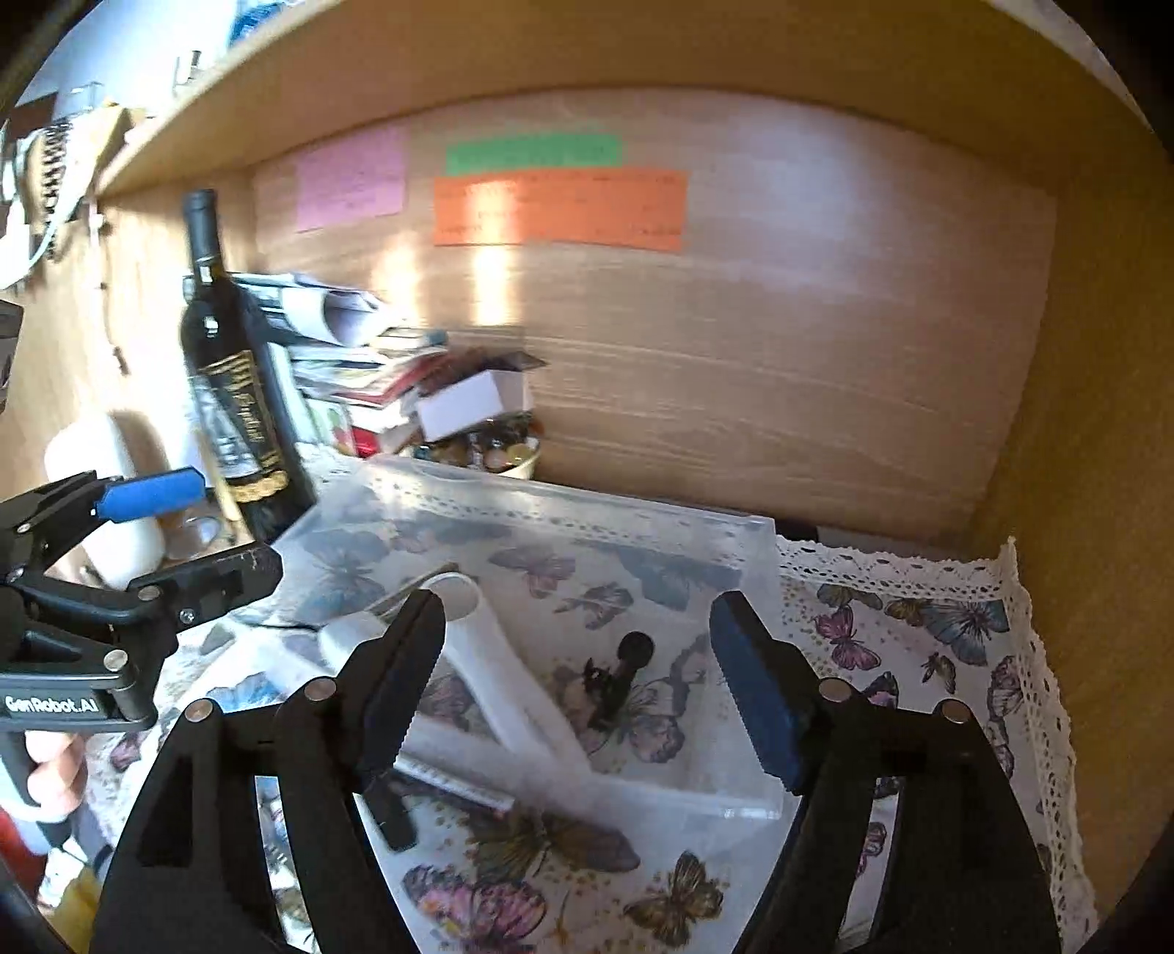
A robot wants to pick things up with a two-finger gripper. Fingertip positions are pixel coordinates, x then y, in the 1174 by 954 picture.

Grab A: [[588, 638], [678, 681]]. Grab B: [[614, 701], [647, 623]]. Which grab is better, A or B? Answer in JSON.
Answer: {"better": "A", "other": "slips"}

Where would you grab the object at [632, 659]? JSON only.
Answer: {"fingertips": [[590, 648], [664, 679]]}

